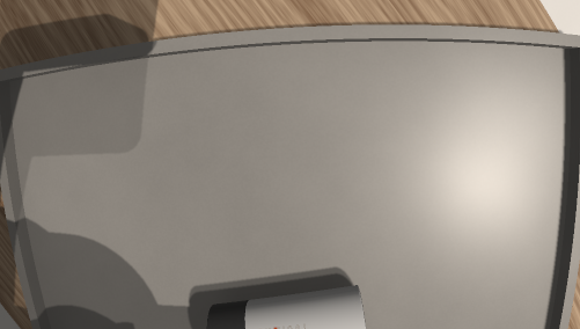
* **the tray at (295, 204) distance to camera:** 14.8 cm
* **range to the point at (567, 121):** 13.9 cm
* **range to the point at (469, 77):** 13.9 cm
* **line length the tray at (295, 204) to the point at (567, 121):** 10.2 cm
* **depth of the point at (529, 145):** 14.1 cm
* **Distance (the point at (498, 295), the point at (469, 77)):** 8.1 cm
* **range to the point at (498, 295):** 14.9 cm
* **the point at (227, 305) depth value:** 14.2 cm
